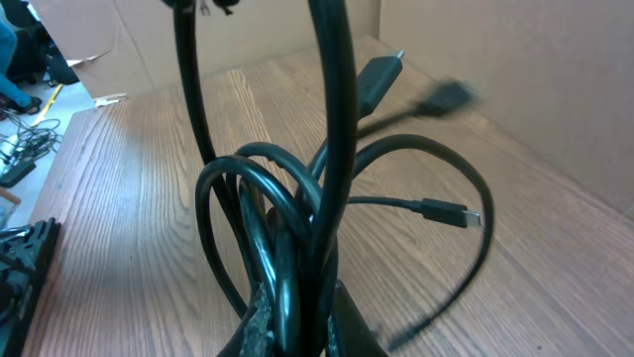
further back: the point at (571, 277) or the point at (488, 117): point at (488, 117)
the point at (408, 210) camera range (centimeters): 45.2
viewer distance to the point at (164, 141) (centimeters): 65.1
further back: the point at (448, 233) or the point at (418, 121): point at (418, 121)
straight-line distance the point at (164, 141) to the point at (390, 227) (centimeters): 48.1
